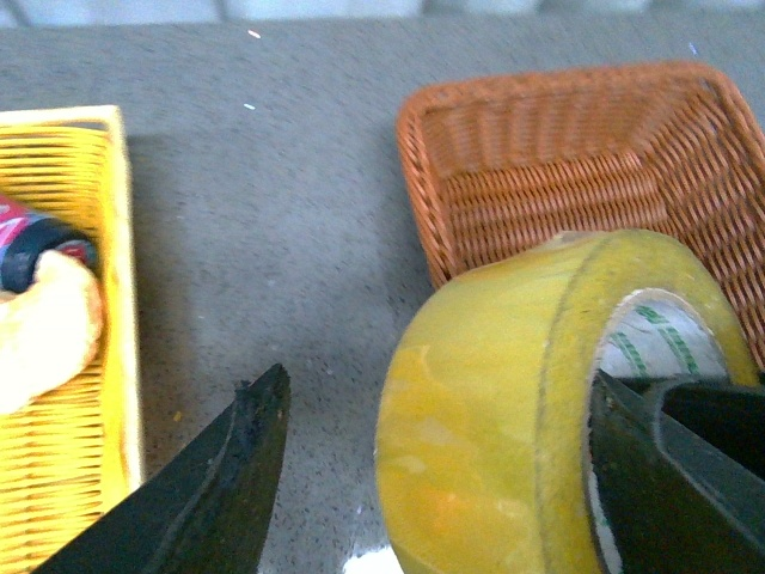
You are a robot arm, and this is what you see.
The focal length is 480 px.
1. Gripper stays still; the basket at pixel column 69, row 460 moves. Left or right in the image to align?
Right
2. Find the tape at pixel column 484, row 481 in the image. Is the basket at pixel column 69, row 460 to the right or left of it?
Left
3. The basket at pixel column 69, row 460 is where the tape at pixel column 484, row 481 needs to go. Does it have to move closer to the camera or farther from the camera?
Farther
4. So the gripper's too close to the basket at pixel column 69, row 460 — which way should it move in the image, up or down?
Up
